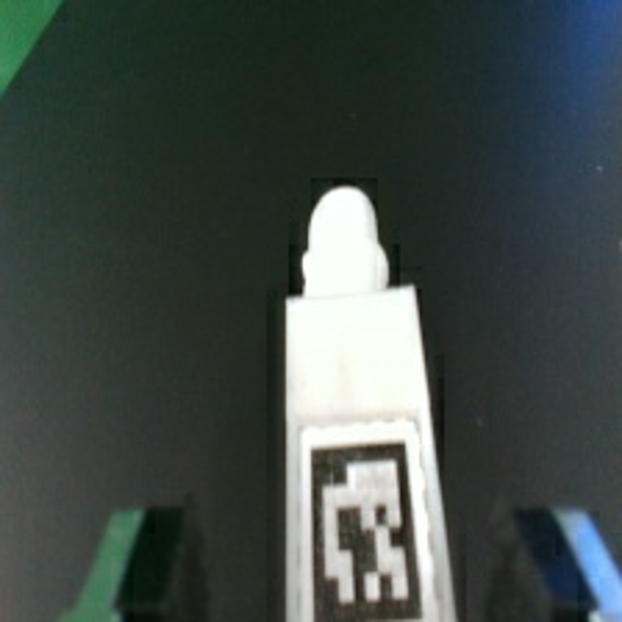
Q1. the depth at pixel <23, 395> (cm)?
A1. 13.5 centimeters.

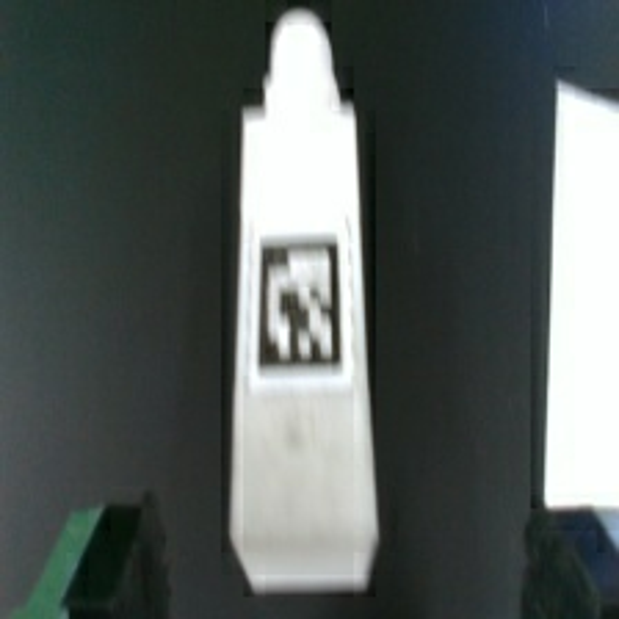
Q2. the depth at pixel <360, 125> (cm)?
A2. 16.0 centimeters.

